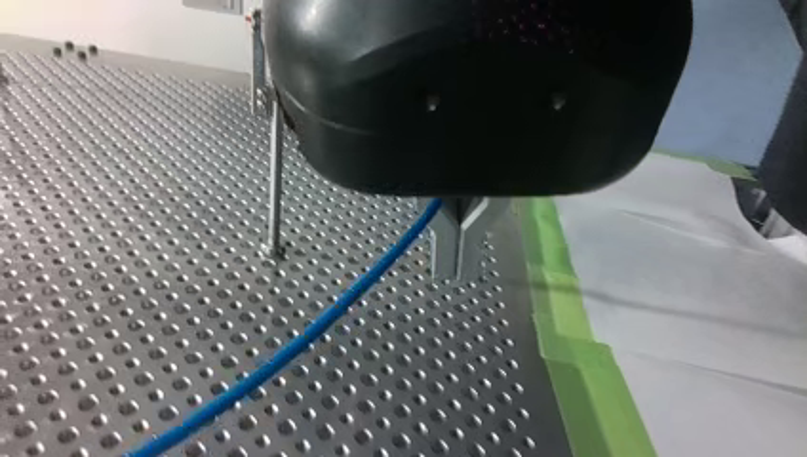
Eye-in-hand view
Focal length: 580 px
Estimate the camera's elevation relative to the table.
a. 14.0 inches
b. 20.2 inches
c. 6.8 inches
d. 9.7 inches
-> d
